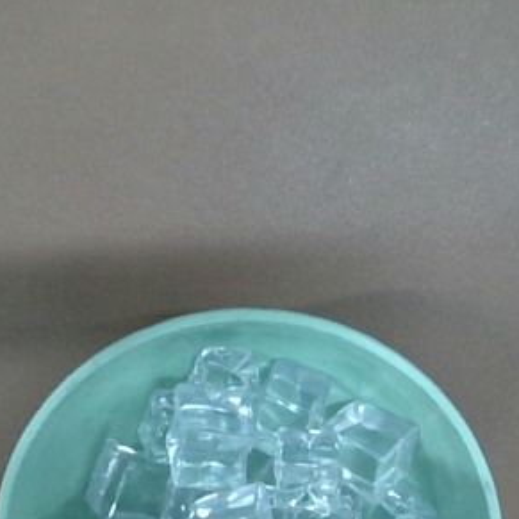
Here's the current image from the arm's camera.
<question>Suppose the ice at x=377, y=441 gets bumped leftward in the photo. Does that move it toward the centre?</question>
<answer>yes</answer>
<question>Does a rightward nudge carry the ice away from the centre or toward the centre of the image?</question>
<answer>away from the centre</answer>
